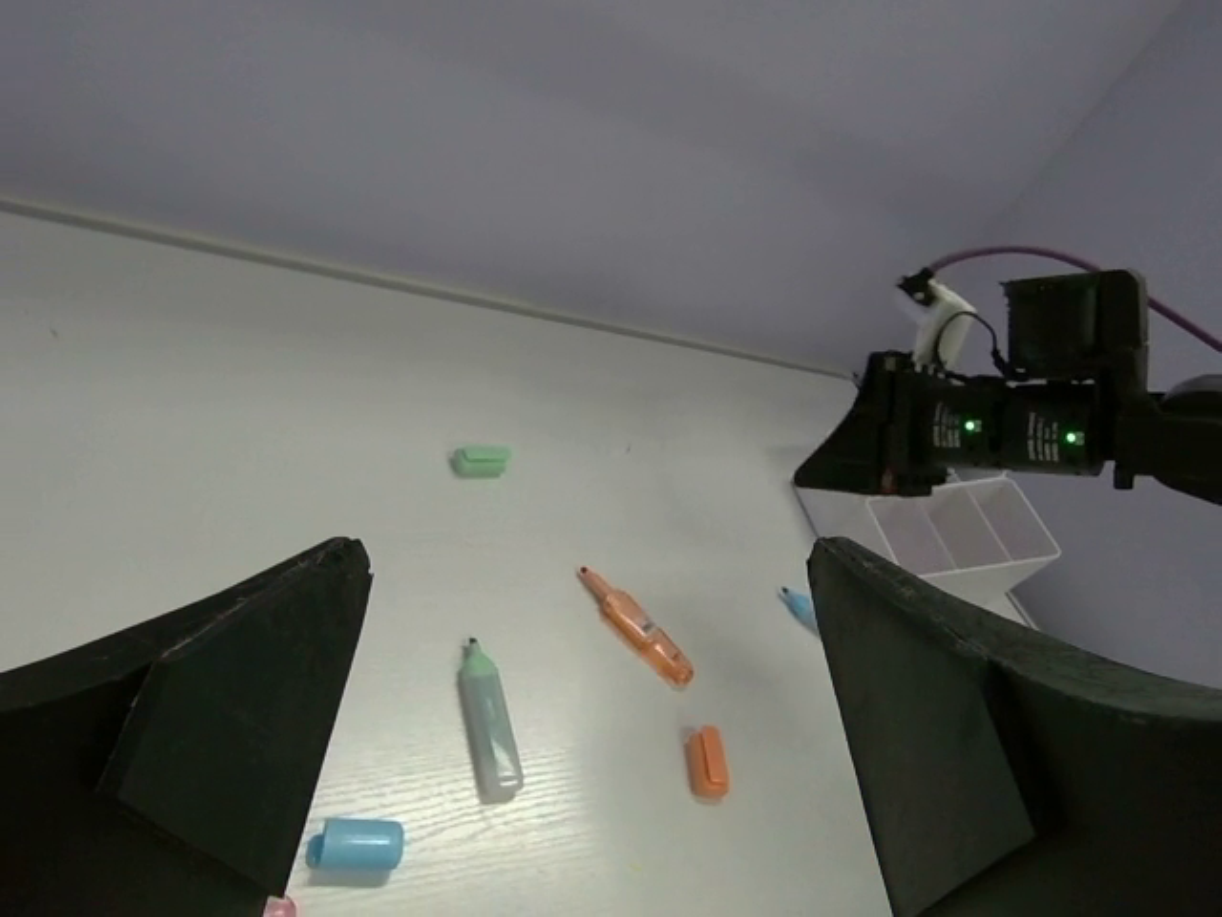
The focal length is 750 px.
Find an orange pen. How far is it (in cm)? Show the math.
Position in the image: (655, 648)
Edges: (581, 568), (687, 681)
Apparent span = √((687 - 581)² + (681 - 568)²) = 155 px
True span ≈ 11.6 cm
Distance = focal length × true span / apparent span = 750 × 11.6 / 155 = 56.1 cm
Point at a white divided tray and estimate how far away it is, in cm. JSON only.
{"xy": [974, 535], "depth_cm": 71.7}
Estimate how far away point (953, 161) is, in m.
0.87
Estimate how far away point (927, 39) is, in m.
0.74
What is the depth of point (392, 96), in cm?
64.0
